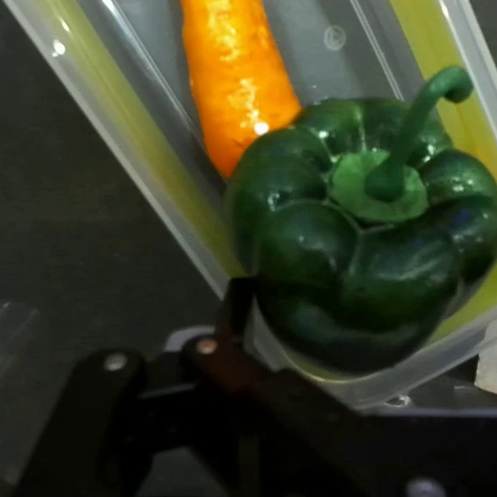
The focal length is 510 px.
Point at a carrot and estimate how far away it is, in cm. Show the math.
Pixel: (236, 70)
Opposite edges: (191, 88), (283, 66)
Apparent size = sqrt((283 - 191)^2 + (88 - 66)^2) = 95 px
Physical size: about 3.4 cm
Distance from the camera = focal length * physical size / apparent size = 510 * 3.4 / 95 = 18.3 cm
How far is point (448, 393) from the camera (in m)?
0.28
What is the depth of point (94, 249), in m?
0.24
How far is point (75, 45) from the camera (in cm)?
20.6
